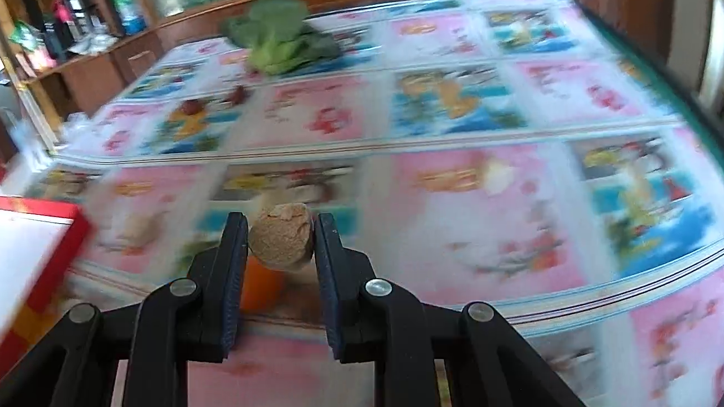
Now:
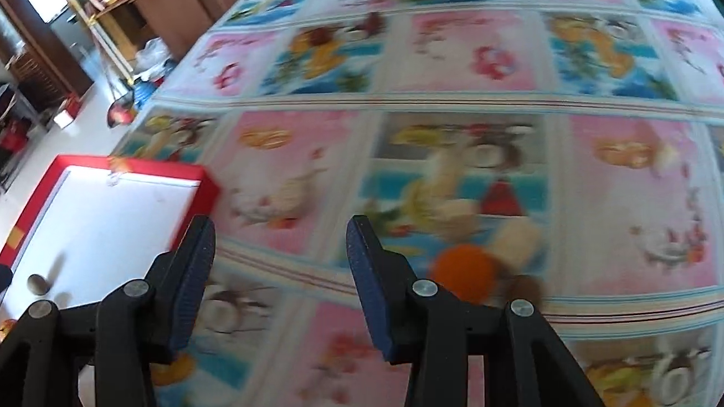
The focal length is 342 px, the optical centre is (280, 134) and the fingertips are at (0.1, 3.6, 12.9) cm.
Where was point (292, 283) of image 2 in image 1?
[129, 295]
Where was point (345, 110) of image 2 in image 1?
[197, 165]
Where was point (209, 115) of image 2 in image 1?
[96, 171]
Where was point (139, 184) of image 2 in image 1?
[32, 222]
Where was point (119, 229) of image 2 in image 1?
[12, 257]
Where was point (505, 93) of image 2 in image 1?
[333, 143]
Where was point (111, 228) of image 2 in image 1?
[5, 257]
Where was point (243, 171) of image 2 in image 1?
[111, 213]
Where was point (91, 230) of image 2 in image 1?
out of view
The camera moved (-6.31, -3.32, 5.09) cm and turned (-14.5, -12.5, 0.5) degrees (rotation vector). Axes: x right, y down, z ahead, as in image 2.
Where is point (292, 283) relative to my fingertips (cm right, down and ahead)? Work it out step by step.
Same point in image 1: (129, 295)
Lens distortion: too large to triangulate
Depth ≈ 19.5 cm
Right of the camera ≈ 0.8 cm
Down from the camera ≈ 9.1 cm
Offset = (right, down, depth) − fingertips = (0.8, 9.1, 19.5) − (0.1, 3.6, 12.9) = (0.7, 5.5, 6.6) cm
Would closing now pinch that exact spot? no
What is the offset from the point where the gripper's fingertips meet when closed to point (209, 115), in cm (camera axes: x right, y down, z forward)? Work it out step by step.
Same point in image 1: (96, 171)
Lens distortion: too large to triangulate
Depth ≈ 36.5 cm
Right of the camera = (x − centre x) × depth ÷ focal length = (209 − 280) × 36.5 ÷ 342 = -7.6 cm
Down from the camera = (y − centre y) × depth ÷ focal length = (115 − 134) × 36.5 ÷ 342 = -2.0 cm
Offset = (right, down, depth) − fingertips = (-7.6, -2.0, 36.5) − (0.1, 3.6, 12.9) = (-7.7, -5.6, 23.6) cm
Would closing now pinch that exact spot? no
